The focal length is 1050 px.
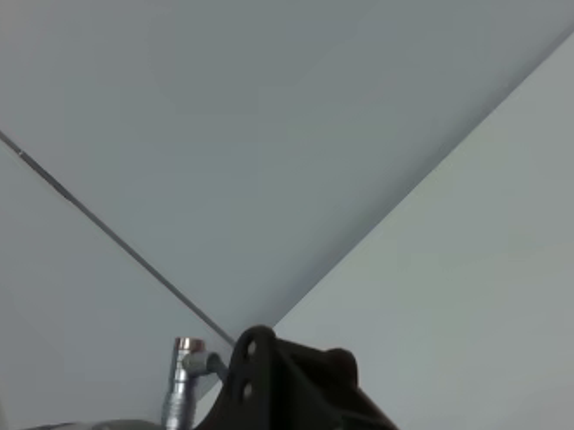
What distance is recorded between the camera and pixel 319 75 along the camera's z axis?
28.85 inches

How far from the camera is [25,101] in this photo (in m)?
0.671

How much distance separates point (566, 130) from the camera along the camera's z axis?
2.276ft

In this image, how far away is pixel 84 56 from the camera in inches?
26.56

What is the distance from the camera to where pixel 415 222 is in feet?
2.432

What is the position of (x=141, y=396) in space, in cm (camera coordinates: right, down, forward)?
(-10.5, 13.0, 76.3)

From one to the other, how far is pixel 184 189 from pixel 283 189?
7.3 cm

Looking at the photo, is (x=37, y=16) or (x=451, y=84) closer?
(x=37, y=16)

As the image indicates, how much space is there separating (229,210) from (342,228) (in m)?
0.089

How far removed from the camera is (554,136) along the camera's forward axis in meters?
0.700

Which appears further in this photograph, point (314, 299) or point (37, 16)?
point (314, 299)

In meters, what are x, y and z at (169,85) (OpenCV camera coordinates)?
(-0.079, -0.086, 0.699)

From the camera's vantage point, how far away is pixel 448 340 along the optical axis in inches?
24.63

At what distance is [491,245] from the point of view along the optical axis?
2.172ft

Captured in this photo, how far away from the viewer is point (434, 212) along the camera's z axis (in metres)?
0.734

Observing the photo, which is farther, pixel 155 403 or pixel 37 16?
pixel 155 403

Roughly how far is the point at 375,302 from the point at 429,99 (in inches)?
6.41

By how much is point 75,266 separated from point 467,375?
0.279 m

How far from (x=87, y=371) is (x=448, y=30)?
0.354 m

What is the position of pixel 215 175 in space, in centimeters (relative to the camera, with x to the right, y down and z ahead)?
(-5.0, -2.7, 73.0)

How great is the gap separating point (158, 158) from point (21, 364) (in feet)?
0.555
